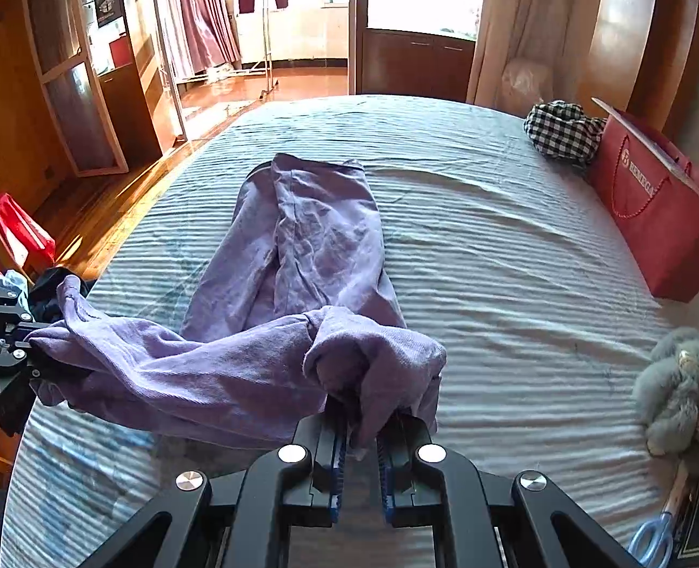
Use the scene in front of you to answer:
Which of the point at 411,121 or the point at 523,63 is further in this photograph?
the point at 523,63

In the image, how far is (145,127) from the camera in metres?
1.926

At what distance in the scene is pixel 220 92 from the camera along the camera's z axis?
3.131m

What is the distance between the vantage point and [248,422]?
0.133 meters

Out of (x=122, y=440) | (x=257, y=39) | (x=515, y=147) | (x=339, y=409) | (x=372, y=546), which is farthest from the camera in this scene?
(x=257, y=39)

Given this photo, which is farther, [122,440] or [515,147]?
[515,147]

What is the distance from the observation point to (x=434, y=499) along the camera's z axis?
0.211ft

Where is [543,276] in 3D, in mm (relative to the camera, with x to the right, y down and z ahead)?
(208, -11, 316)

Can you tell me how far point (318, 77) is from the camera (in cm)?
332.2

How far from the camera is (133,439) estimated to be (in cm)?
21.2

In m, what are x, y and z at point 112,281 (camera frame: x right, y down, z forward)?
(-0.282, -0.007, 0.323)

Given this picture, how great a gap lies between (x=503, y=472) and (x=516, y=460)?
0.049ft

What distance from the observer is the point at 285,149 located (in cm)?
48.8

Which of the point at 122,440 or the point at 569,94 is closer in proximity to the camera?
the point at 122,440

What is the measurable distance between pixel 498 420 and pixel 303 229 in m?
0.257

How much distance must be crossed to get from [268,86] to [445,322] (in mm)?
3585

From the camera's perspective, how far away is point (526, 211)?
388 mm

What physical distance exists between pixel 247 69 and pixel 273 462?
4.215m

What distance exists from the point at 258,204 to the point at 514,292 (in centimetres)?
29.3

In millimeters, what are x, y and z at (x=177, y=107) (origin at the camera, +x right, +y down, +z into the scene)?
(-1295, -1345, 2011)

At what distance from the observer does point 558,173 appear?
46.4 cm

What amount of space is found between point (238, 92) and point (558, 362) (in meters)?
3.801

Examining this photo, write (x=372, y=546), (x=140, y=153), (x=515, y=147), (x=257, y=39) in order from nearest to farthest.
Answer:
(x=372, y=546), (x=515, y=147), (x=140, y=153), (x=257, y=39)
